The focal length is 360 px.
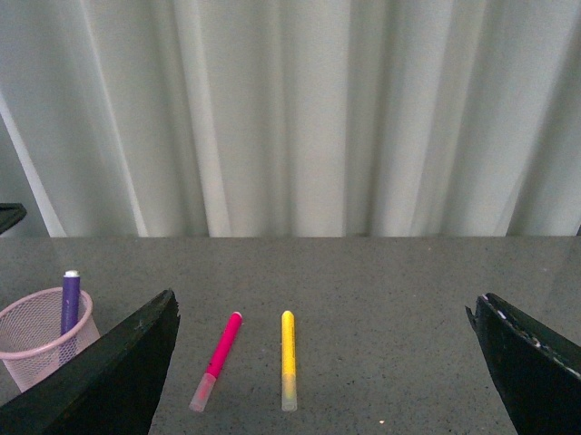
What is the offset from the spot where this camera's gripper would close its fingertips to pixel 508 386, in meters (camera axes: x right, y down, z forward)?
(0.044, 0.016, -0.016)

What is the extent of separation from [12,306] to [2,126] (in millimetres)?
377

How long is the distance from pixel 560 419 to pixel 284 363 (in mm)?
350

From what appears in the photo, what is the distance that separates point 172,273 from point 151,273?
0.033 m

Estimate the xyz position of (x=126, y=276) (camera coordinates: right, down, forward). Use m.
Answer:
(-0.254, 0.085, 0.557)

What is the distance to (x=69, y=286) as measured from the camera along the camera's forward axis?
34.2cm

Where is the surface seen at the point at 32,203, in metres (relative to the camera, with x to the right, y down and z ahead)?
(-0.470, -0.034, 0.650)

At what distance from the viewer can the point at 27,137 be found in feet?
1.830

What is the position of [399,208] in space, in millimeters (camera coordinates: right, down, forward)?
(191, -23, 634)

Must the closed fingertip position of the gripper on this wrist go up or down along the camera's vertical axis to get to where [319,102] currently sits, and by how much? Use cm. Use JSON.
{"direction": "up", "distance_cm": 20.1}

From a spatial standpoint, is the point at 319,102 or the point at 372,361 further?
the point at 319,102

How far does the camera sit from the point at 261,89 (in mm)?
549

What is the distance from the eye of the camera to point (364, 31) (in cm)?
50.6

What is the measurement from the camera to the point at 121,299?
51.1cm

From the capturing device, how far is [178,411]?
356 millimetres

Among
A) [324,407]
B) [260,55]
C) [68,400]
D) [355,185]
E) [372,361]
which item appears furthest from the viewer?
[355,185]

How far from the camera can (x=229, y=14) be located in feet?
1.570

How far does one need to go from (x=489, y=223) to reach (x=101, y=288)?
2.160 ft

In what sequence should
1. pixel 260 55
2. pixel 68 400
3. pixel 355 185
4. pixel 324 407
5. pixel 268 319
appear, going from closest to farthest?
1. pixel 68 400
2. pixel 324 407
3. pixel 268 319
4. pixel 260 55
5. pixel 355 185

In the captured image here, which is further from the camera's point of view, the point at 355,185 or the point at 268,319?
the point at 355,185

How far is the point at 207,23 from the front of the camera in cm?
47.2

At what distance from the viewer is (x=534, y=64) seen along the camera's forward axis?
50.6cm

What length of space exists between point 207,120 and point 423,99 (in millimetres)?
324

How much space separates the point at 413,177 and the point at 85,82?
21.22 inches

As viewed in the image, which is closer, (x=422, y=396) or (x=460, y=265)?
(x=422, y=396)

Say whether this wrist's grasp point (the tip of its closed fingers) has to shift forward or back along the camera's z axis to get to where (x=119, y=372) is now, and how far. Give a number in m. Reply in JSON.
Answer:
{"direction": "back", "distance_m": 0.029}

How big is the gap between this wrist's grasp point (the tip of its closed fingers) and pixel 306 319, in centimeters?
38.4
